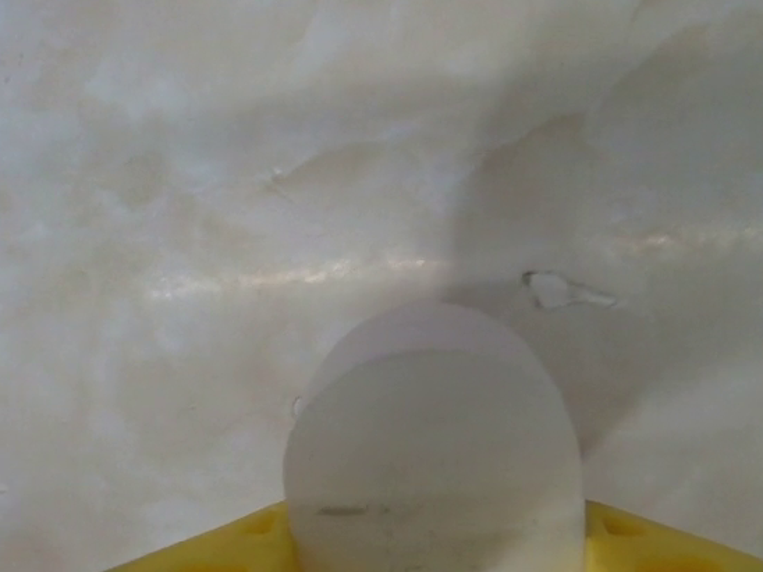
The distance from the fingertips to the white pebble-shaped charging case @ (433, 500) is 0.021 metres.
